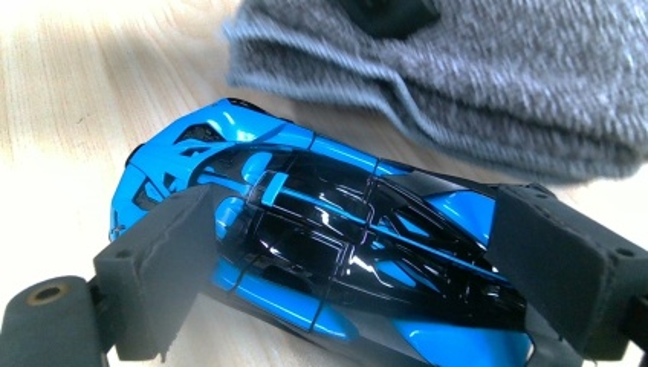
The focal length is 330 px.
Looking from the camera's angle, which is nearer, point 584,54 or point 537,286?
point 537,286

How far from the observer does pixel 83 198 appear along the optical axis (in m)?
0.132

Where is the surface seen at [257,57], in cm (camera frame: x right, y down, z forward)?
(-2.5, -4.8, 12.6)

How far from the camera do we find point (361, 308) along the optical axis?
0.092m

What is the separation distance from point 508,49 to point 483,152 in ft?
0.112

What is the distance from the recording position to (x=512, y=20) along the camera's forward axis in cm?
10.5

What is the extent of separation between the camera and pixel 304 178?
0.109 metres

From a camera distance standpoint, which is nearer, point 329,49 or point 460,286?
point 460,286

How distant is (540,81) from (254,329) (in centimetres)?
12.2

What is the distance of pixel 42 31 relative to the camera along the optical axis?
18.1 cm

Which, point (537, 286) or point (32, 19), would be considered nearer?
point (537, 286)

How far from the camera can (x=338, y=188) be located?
0.106m

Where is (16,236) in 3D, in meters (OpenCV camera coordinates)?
(-0.115, 0.020, 0.124)

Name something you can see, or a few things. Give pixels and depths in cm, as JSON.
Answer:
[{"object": "car", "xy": [321, 230], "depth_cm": 10.0}, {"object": "cloth", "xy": [495, 84], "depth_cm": 10.5}]

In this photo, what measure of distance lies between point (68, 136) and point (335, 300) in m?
0.140

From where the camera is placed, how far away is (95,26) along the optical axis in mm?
185

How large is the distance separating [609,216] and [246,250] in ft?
0.477

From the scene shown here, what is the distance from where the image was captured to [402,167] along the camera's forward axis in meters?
0.112
